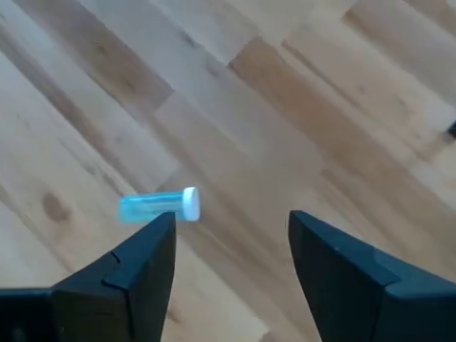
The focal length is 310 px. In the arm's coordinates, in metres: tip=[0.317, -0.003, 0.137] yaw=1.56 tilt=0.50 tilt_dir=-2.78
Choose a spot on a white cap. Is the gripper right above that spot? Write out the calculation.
White cap: at (189, 193)
Going straight down, the gripper lands at: (257, 212)
Gap right in the image ≈ -0.052 m
Gap up in the image ≈ 0.014 m
Image right, in the arm's axes = (cos(yaw), sin(yaw)) = (cos(1.56), sin(1.56)) = (0.011, 1.000)
Image up, in the arm's axes = (-sin(yaw), cos(yaw)) = (-1.000, 0.011)
Move = gap right × image right + gap up × image up = -0.052 × (0.011, 1.000) + 0.014 × (-1.000, 0.011) = (-0.015, -0.052) m
Goal = tip + move = (0.317, -0.003) + (-0.015, -0.052) = (0.302, -0.055) m
Length of the move = √((-0.015)² + (-0.052)²) = 0.054 m
Lined up (within 0.02 m)? 0.054 ≥ 0.02, so no
